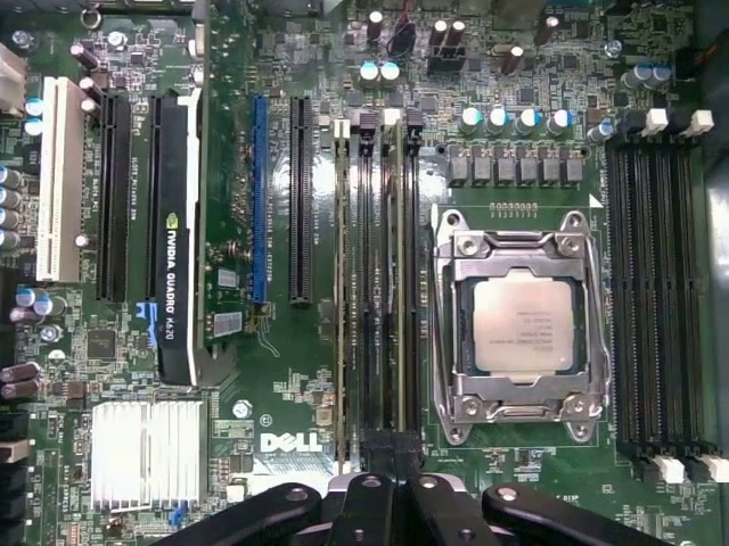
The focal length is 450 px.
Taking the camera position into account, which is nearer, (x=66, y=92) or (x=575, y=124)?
(x=66, y=92)

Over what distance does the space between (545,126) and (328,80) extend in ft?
0.34

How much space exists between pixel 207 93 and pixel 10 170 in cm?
12.4

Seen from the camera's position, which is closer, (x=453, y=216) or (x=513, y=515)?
(x=513, y=515)

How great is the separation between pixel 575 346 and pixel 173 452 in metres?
0.18

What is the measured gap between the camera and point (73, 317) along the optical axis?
195 mm

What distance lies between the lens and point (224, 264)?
14.8 cm

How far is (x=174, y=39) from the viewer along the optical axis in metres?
0.20

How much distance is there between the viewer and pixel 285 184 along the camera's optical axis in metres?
0.20

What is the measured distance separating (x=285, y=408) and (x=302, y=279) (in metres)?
0.06

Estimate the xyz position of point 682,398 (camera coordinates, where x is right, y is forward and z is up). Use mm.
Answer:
(143, 199, -54)

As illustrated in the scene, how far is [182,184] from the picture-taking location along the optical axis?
0.428 feet

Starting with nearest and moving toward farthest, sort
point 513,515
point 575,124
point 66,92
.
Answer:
point 513,515 < point 66,92 < point 575,124

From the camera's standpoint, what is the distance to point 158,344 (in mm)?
128

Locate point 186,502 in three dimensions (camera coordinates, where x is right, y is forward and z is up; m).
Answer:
(-0.076, 0.190, -0.095)

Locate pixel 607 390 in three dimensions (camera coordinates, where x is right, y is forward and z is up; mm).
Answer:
(106, 195, -49)

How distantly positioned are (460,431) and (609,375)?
0.229ft

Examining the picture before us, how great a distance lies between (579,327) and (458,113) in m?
0.11

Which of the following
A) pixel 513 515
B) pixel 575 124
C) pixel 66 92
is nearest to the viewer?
pixel 513 515

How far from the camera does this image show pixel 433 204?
0.662ft

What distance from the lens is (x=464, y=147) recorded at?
0.20 meters

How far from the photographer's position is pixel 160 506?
7.47 inches

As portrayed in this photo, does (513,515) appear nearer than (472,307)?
Yes
